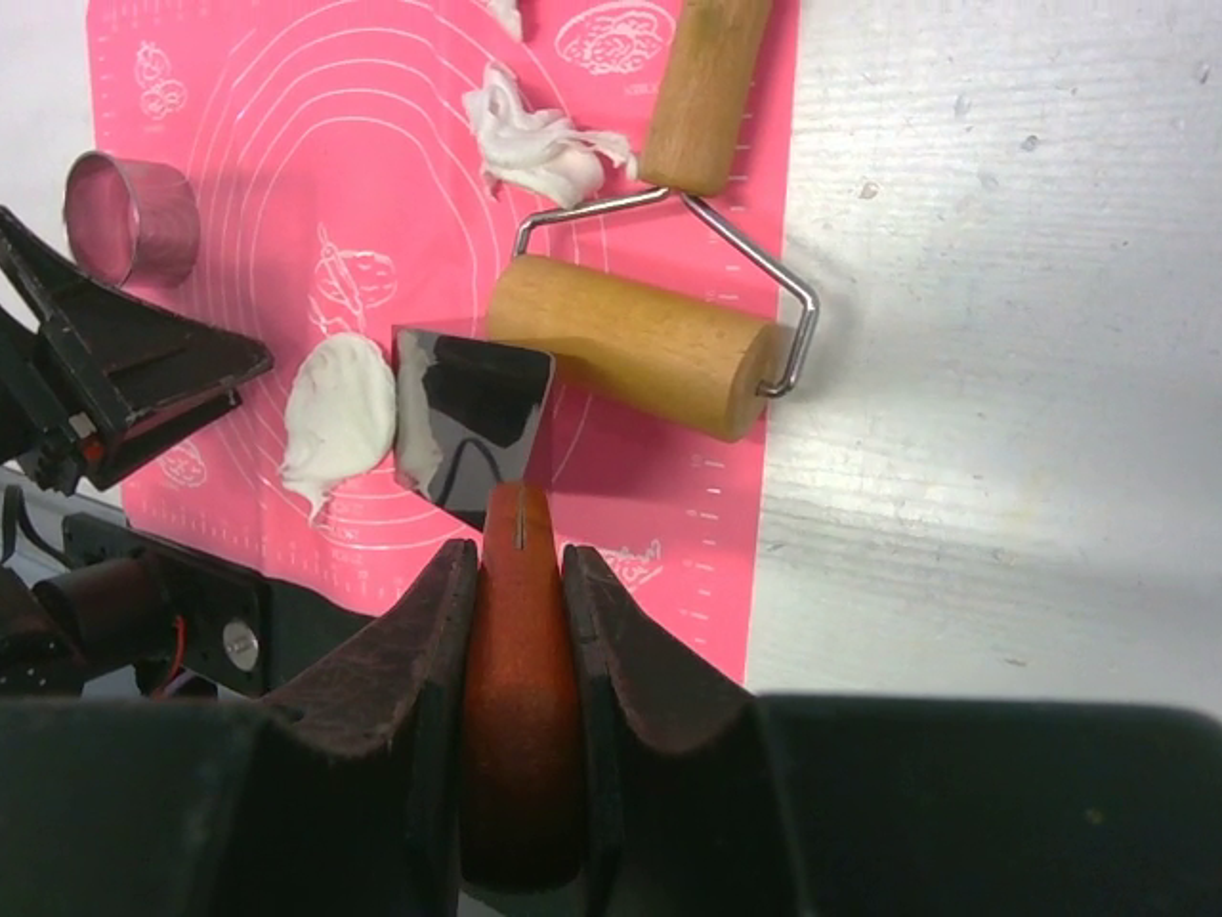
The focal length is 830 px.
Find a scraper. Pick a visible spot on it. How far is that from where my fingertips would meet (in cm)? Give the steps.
Where the fingertips would meet: pixel (519, 559), depth ≈ 14.9 cm
Scraper: pixel (474, 423), depth ≈ 27.6 cm
Ahead = object depth − fingertip depth = 27.6 − 14.9 = 12.7 cm
Right of the fingertips ≈ -1.7 cm
Down from the fingertips ≈ -3.0 cm
Total distance = √(ahead² + right² + down²) = √(12.7² + (-1.7)² + (-3.0)²) = 13.2 cm
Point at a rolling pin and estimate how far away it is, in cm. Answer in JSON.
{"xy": [631, 344], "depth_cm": 25.8}
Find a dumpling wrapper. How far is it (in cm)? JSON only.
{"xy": [340, 409], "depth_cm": 38.3}
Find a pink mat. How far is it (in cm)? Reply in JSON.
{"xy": [287, 153], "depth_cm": 38.3}
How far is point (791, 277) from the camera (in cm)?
26.3
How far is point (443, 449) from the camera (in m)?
0.288
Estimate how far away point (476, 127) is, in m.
0.303
